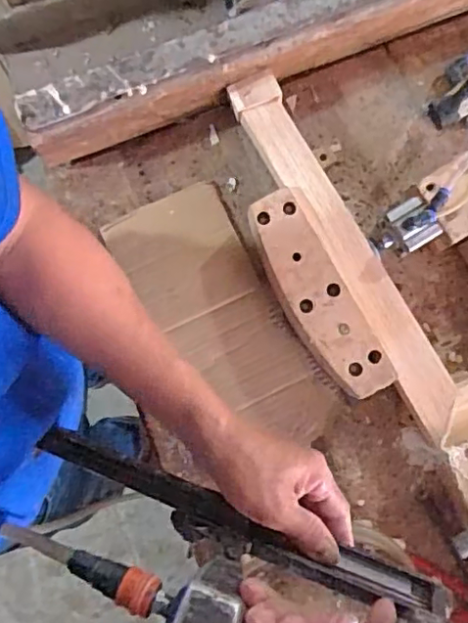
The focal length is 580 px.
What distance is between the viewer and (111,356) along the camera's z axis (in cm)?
43.1

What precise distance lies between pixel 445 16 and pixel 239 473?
625mm

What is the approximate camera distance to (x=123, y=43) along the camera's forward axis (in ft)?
2.425

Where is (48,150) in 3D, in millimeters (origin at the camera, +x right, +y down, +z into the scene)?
(-205, -179, 631)

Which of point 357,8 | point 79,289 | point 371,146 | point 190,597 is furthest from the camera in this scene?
point 371,146

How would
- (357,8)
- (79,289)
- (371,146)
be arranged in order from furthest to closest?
(371,146) > (357,8) > (79,289)

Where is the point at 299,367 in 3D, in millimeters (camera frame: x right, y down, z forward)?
(78, 66, 690)

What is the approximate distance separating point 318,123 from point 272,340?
0.912 feet

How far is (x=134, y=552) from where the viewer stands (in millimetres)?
1422

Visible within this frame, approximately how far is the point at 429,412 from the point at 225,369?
234 mm

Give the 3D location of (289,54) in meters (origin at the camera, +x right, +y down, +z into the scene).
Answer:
(0.064, -0.296, 0.647)

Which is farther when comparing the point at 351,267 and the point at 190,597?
the point at 351,267

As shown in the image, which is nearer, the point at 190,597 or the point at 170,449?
the point at 190,597

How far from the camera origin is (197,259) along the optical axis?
0.691 meters

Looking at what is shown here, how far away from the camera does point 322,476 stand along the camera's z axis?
468mm

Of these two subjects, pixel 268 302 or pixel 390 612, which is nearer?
pixel 390 612

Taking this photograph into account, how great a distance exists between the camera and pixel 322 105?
2.324 ft

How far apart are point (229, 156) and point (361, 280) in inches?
8.88

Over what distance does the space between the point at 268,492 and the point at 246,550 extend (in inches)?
2.11

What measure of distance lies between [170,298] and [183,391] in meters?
0.270

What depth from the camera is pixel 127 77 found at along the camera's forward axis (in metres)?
0.615

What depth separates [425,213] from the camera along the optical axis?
620 mm

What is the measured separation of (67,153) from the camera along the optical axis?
0.648 m
